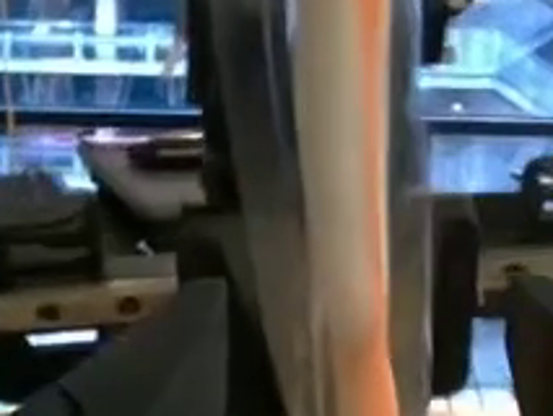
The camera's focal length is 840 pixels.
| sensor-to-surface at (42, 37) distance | 3.44 metres |
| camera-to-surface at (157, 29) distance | 3.44 metres |
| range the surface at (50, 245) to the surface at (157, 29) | 3.33 metres |
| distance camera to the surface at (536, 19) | 3.61 metres |
